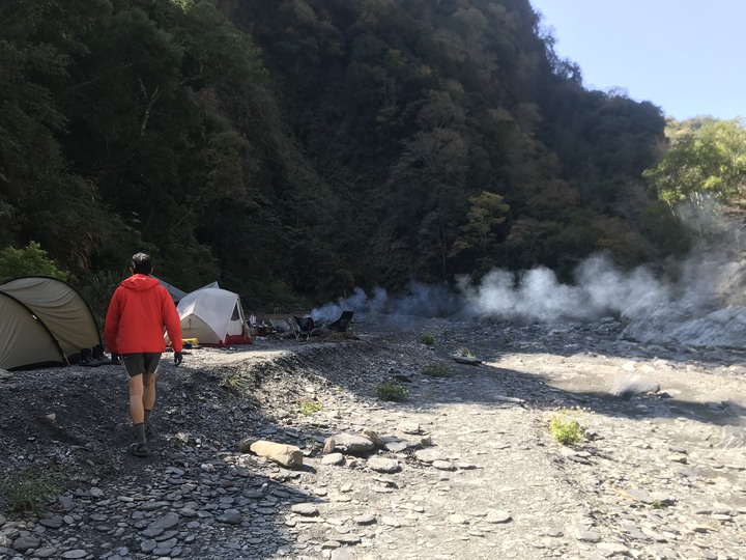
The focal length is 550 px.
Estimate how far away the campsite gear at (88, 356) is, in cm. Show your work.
Opposite edges: (79, 357), (101, 357)
Real size ≈ 34.0 cm
Size in pixels = 101 − 79 = 22 px
Distance = focal length × real size / size in pixels = 550 × 34.0 / 22 = 850.0 cm
